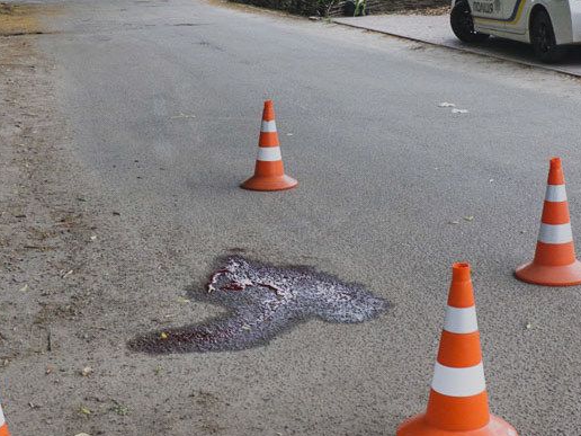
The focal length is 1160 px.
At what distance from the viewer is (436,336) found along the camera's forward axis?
17.0 feet

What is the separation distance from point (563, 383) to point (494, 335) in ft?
2.07

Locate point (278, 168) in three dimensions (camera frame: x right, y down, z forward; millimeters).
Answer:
(-83, -358, 8384)

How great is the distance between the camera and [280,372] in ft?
16.0

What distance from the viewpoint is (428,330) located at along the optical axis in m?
5.28

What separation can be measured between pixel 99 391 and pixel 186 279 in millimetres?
1529

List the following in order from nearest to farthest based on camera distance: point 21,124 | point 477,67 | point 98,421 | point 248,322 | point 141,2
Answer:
1. point 98,421
2. point 248,322
3. point 21,124
4. point 477,67
5. point 141,2

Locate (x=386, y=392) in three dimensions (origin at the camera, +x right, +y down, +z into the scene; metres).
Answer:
(0.38, 0.69, 4.61)

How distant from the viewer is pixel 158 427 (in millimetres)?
4365

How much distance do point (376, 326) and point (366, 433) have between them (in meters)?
1.18

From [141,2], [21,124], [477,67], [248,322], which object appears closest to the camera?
[248,322]

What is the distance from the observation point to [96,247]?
22.6 feet

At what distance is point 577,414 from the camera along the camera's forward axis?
4.31m

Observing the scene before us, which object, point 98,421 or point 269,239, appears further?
point 269,239

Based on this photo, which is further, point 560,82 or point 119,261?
point 560,82

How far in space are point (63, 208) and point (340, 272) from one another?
241cm

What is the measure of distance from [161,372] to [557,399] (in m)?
1.65

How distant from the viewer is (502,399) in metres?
4.47

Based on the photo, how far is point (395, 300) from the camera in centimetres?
575

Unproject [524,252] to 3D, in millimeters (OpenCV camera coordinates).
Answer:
(1319, 197, 6481)

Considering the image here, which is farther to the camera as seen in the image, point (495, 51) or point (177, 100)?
point (495, 51)

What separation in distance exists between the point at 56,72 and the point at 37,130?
4.99m

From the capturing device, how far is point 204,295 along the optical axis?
595cm
